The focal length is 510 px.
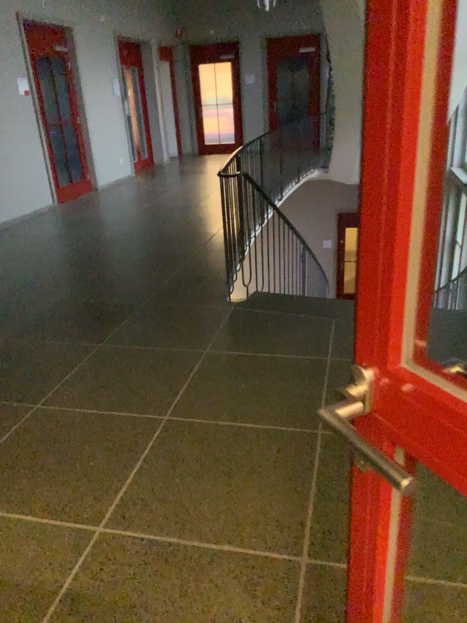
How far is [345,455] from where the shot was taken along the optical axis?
2035 millimetres

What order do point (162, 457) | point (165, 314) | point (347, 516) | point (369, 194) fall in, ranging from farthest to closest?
point (165, 314) > point (162, 457) > point (347, 516) > point (369, 194)

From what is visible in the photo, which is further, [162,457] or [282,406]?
[282,406]

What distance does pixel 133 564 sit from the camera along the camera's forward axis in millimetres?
1665

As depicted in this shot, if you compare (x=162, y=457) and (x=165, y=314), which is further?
(x=165, y=314)

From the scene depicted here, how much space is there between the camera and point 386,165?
52 cm

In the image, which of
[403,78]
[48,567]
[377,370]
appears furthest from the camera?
[48,567]

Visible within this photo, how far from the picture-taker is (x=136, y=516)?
1855mm

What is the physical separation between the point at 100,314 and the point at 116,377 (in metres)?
0.96

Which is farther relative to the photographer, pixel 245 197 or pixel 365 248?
pixel 245 197

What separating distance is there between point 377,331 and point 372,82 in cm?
27

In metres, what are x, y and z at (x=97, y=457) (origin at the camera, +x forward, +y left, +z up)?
(2.18, 0.57, -0.65)

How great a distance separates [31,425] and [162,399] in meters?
0.63

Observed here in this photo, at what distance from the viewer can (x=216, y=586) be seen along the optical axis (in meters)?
1.57

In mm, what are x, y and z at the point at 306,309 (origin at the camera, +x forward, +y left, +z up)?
(3510, -506, -30)

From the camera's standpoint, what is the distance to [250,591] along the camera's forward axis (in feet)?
5.10

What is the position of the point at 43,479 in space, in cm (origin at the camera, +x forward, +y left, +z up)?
(208, 76, -71)

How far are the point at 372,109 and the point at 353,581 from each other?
0.68 metres

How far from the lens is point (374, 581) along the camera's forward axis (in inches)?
29.3

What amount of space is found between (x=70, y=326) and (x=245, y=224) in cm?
139

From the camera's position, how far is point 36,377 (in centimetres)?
286

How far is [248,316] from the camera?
3.47 metres

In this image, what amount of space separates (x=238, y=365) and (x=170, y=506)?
109 cm
